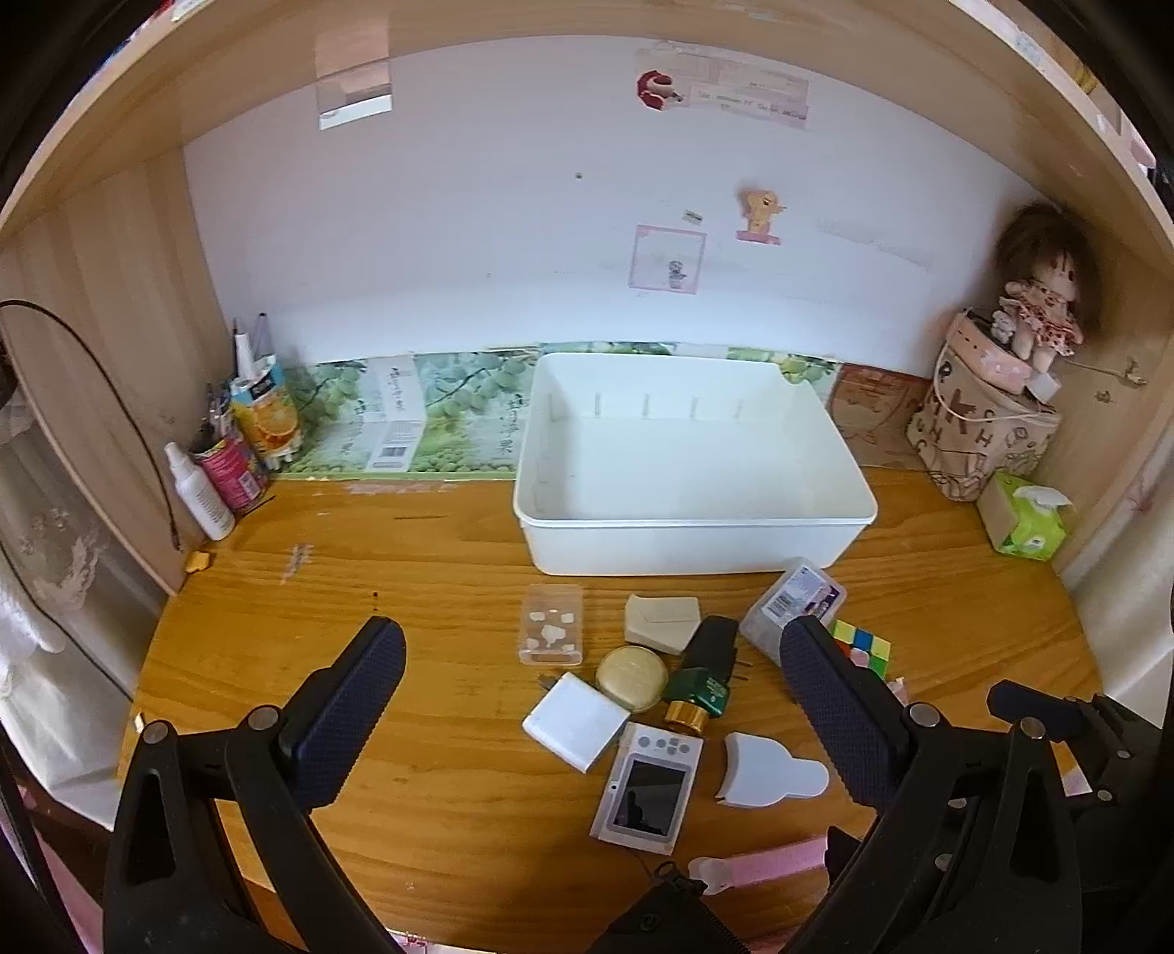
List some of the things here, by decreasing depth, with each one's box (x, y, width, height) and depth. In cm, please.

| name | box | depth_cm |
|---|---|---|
| white plastic bin | [514, 354, 363, 221] | 47.9 |
| clear plastic case | [518, 584, 65, 83] | 34.8 |
| clear plastic case | [740, 559, 106, 106] | 33.7 |
| round beige container | [595, 645, 73, 68] | 30.6 |
| colorful puzzle cube | [831, 620, 61, 59] | 27.5 |
| dark green bottle | [663, 616, 76, 119] | 27.1 |
| white square box | [522, 673, 108, 100] | 27.1 |
| white handheld game console | [591, 723, 111, 132] | 23.6 |

